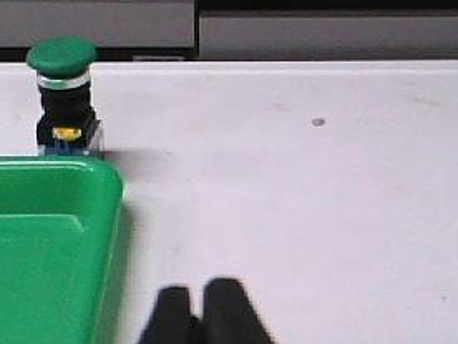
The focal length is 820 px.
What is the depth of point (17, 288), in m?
0.390
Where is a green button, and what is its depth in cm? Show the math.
Pixel: (63, 57)
Endpoints: (27, 57), (95, 57)
Span in pixels = 95 - 27 = 68 px
Physical span ~ 3.6 cm
Depth = focal length * physical span / span in pixels = 820 * 3.6 / 68 = 43.4 cm
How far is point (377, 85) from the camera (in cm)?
56.5
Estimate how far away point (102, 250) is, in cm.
37.7
